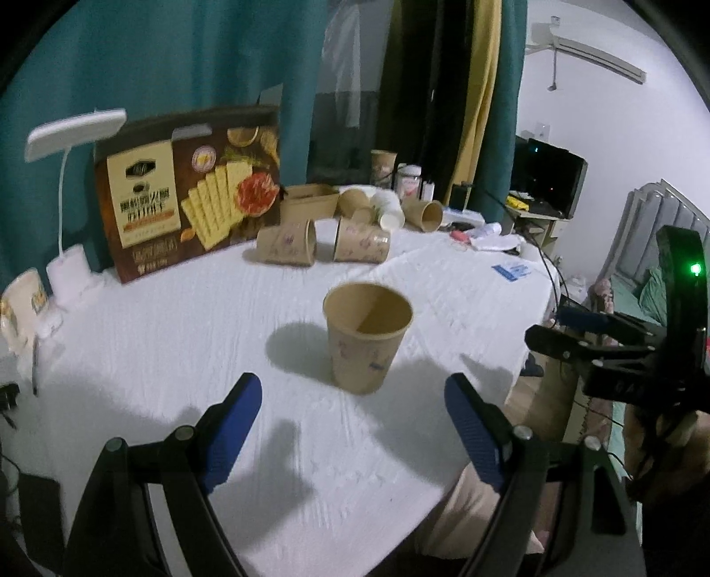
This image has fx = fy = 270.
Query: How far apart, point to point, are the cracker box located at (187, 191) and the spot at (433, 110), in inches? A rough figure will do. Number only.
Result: 44
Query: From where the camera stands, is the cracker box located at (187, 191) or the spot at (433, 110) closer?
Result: cracker box located at (187, 191)
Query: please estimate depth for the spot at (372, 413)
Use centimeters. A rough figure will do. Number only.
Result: 23
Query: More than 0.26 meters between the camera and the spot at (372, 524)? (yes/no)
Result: no
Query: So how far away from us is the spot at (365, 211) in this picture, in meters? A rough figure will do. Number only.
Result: 0.56
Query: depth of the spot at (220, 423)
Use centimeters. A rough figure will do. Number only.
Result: 8
